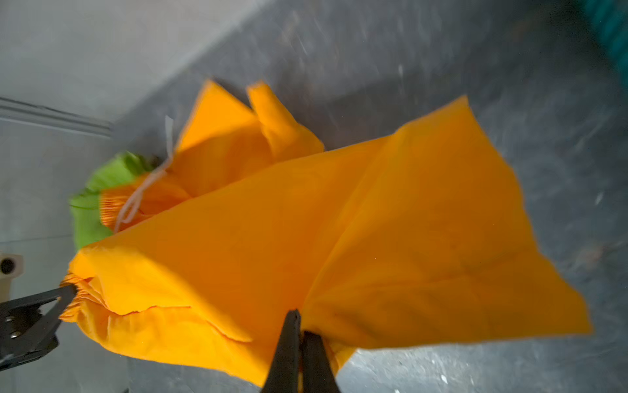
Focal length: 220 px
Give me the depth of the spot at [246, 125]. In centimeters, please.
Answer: Approx. 31.9 centimeters.
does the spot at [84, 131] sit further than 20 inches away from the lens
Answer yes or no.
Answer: Yes.
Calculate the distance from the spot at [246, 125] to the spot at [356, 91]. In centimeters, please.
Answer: Approx. 16.0 centimeters.
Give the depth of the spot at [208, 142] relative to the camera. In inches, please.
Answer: Approx. 13.9 inches.
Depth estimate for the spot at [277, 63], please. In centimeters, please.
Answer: Approx. 30.3 centimeters.
